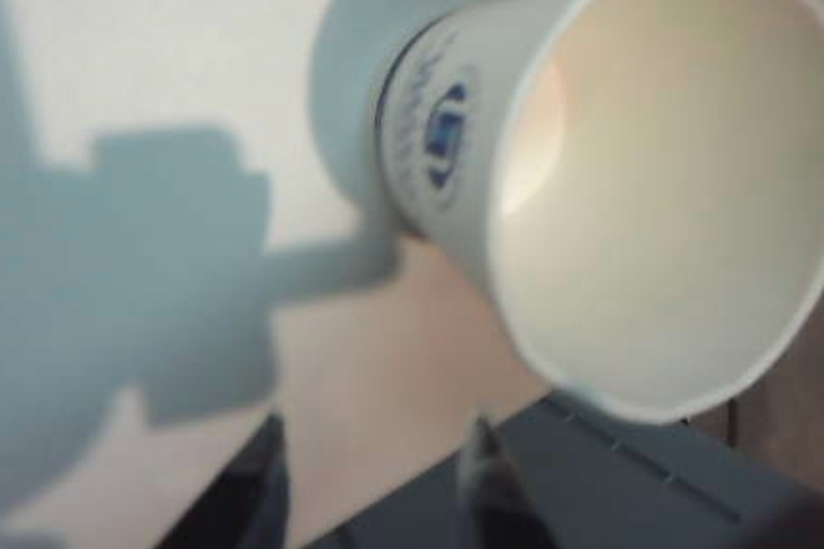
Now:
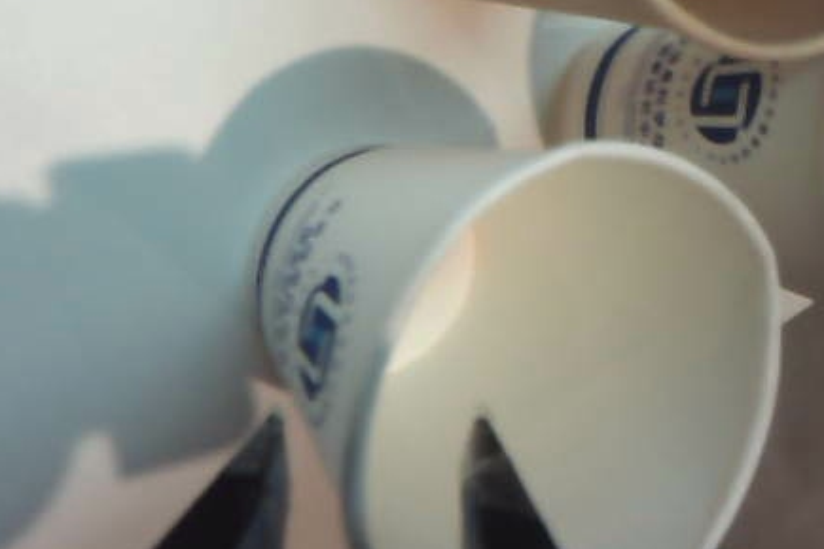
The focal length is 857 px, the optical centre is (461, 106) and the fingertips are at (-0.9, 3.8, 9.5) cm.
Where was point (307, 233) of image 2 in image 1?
[426, 65]
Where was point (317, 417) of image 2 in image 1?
[446, 201]
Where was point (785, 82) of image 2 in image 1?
out of view
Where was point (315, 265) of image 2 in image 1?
[436, 85]
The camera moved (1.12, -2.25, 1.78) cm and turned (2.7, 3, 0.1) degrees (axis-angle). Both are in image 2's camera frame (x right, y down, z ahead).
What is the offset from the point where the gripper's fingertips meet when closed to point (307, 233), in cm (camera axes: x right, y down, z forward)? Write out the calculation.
In image 1: (426, 65)
Lens distortion: small
Without the rotation = (426, 65) rotated by (-2.7, -3, -0.1) degrees = (381, 105)
Disparity in y = 105 - 233 = -128 px
Pixels from centre = 105 - 106 = -1 px
Depth = (focal length · move down - pixels from centre · move ahead) / disparity = (857 · (-2.25) - (-1) · 1.78) / (-128) = (-1928.25 - (-1.78)) / (-128) = -1926.47 / (-128) = 15.1 cm
Right of the camera = (x - centre x) · depth / focal length = (307 - 461) · 15.1 / 857 = -2.7 cm
Down from the camera = (y - centre y) · depth / focal length = (233 - 106) · 15.1 / 857 = 2.2 cm
Offset = (right, down, depth) - fingertips = (-2.7, 2.2, 15.1) - (-0.9, 3.8, 9.5) = (-1.8, -1.6, 5.6) cm
Between the fingers? no
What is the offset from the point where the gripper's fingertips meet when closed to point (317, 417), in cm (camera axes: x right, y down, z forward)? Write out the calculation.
In image 1: (446, 201)
Lens distortion: small
Without the rotation = (446, 201) rotated by (-2.7, -3, -0.1) degrees = (401, 242)
Disparity in y = 242 - 417 = -175 px
Pixels from centre = 242 - 106 = 136 px
Depth = (focal length · move down - pixels from centre · move ahead) / disparity = (857 · (-2.25) - 136 · 1.78) / (-175) = (-1928.25 - 242.08) / (-175) = -2170.33 / (-175) = 12.4 cm
Right of the camera = (x - centre x) · depth / focal length = (317 - 461) · 12.4 / 857 = -2.1 cm
Down from the camera = (y - centre y) · depth / focal length = (417 - 106) · 12.4 / 857 = 4.5 cm
Offset = (right, down, depth) - fingertips = (-2.1, 4.5, 12.4) - (-0.9, 3.8, 9.5) = (-1.2, 0.7, 2.9) cm
Between the fingers? no
